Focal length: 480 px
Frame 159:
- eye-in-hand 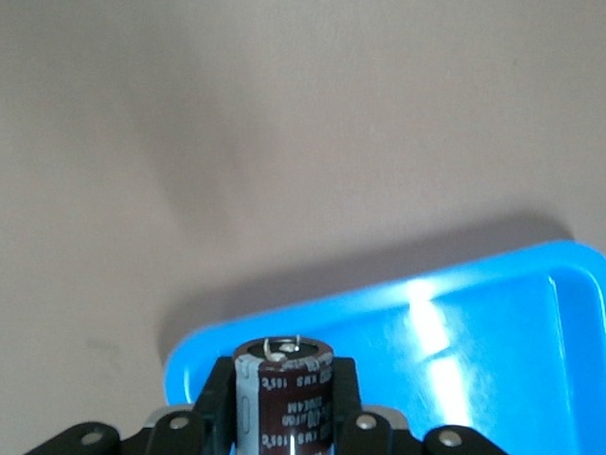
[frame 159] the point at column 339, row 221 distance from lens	11.2 inches
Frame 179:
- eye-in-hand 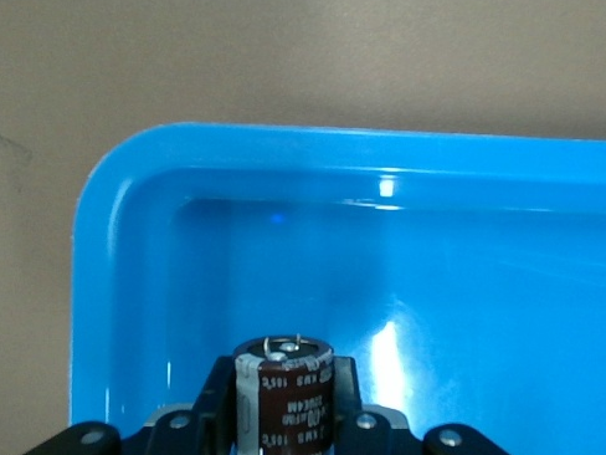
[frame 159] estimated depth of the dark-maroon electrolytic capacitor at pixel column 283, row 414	5.2 inches
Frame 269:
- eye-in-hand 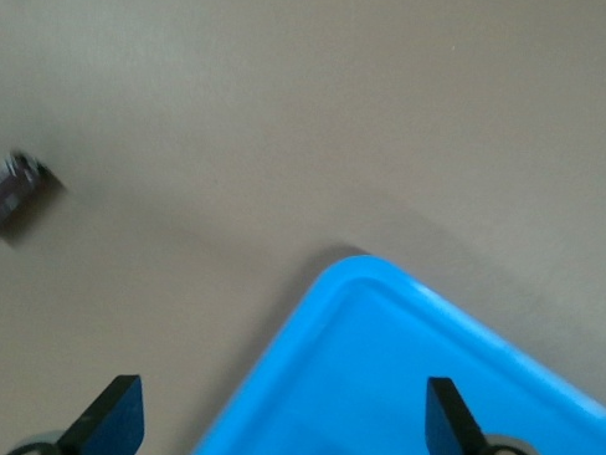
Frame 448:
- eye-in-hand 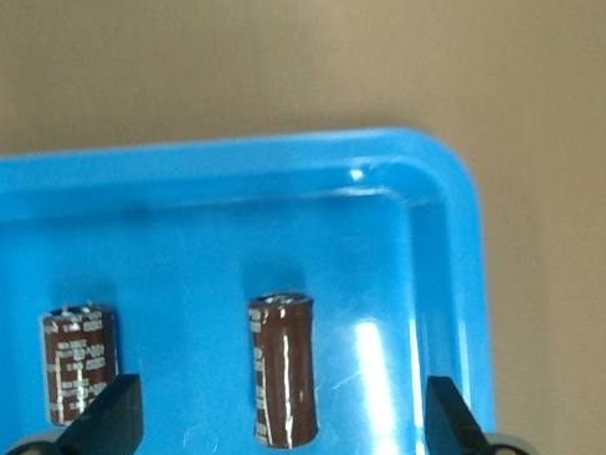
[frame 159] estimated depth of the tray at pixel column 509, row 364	12.0 inches
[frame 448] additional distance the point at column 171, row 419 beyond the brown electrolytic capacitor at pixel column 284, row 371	1.2 inches
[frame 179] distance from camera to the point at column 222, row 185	6.6 inches
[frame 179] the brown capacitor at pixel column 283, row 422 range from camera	5.1 inches
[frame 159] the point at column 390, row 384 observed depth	11.9 inches
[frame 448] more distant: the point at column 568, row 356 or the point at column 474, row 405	The point at column 568, row 356
